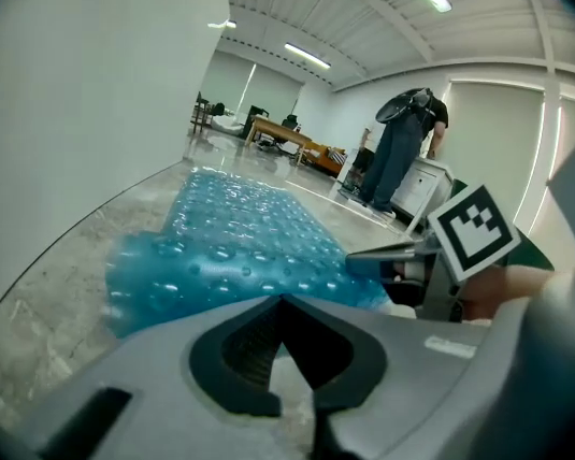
What's the camera depth reading for point [340, 130]?
Options: 1.074 m | 2.521 m | 1.645 m | 3.863 m
=> 3.863 m
Checking: how far is point [374, 183] from my camera right now?
Options: 0.411 m | 1.647 m | 0.822 m
=> 1.647 m
Say whether point [347, 137] is located less than 7 m from the camera that shot this.
Options: Yes | No
=> Yes
Looking at this photo, what's the depth of point [412, 313]?
Options: 0.291 m | 0.170 m | 0.853 m | 0.498 m
=> 0.291 m
How far is point [378, 226] from where the picture was taken?
Options: 0.925 m | 0.434 m
=> 0.925 m
Camera-wise, point [291, 234] or point [325, 232], which is closer?
Options: point [325, 232] | point [291, 234]
=> point [291, 234]
